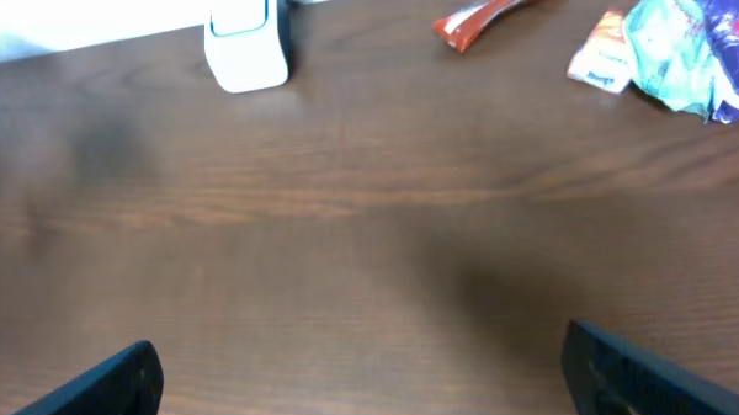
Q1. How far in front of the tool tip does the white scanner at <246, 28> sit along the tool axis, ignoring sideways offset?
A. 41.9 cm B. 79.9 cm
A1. A

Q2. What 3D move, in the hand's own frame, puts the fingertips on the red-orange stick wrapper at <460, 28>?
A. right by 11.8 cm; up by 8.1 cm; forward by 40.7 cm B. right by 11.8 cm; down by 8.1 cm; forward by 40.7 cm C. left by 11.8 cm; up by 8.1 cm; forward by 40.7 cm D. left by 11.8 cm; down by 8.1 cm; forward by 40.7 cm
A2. A

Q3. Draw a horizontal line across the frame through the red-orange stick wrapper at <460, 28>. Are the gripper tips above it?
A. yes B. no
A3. B

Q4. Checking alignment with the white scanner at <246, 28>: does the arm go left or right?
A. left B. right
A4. A

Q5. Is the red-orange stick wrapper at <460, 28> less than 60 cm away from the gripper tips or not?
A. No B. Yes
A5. B

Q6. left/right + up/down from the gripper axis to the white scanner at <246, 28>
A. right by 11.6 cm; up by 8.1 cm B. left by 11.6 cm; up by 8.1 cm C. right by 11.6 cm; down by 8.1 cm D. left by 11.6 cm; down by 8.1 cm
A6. B

